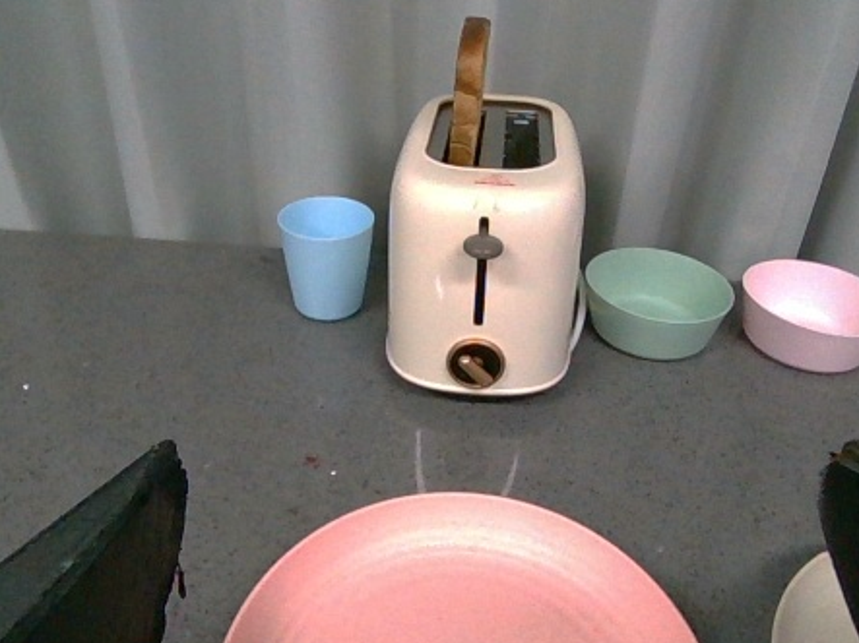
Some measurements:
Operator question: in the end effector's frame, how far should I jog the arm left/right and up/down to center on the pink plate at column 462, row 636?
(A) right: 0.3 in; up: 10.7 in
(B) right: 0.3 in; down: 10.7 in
B

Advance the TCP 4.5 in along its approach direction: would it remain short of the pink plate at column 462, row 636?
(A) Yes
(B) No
A

